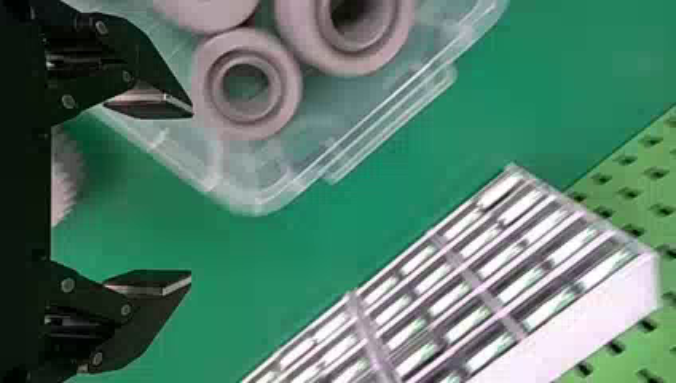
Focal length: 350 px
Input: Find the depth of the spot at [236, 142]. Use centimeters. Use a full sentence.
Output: Relative to the camera, the spot at [236, 142] sits at a depth of 33.4 centimeters.
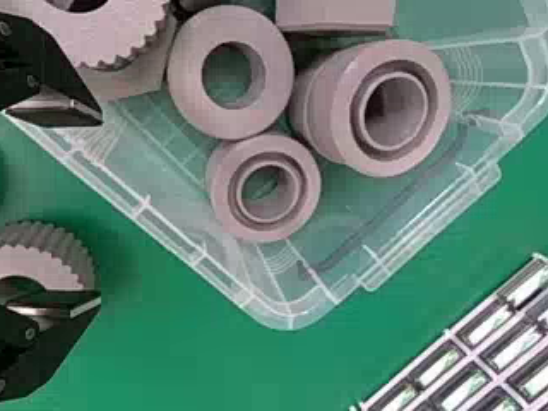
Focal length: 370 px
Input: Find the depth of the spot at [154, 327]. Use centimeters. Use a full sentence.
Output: Relative to the camera, the spot at [154, 327] sits at a depth of 40.0 centimeters.
